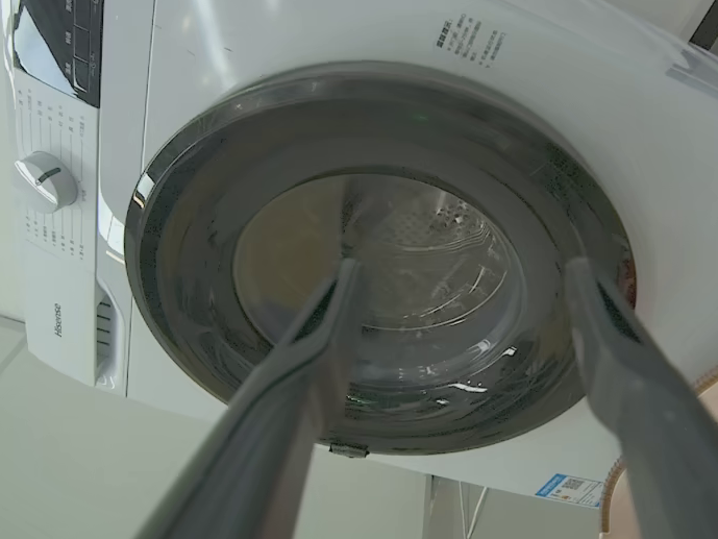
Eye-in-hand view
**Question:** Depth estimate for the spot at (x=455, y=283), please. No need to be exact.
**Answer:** Approx. 0.59 meters

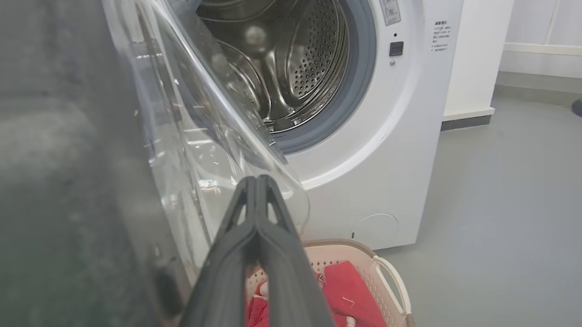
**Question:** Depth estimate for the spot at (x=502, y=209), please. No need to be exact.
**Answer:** Approx. 0.85 meters

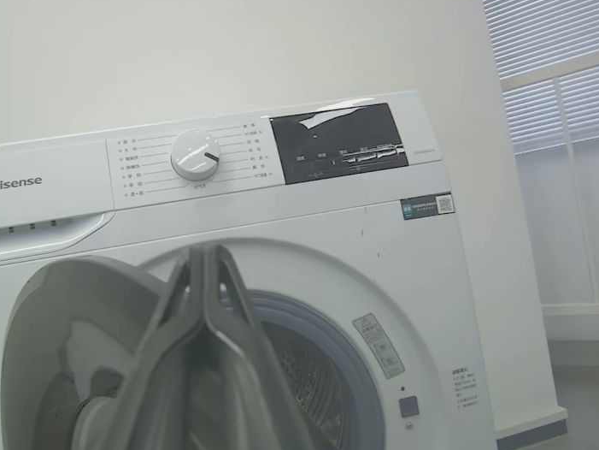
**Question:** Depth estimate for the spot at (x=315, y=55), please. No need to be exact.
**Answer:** Approx. 1.13 meters

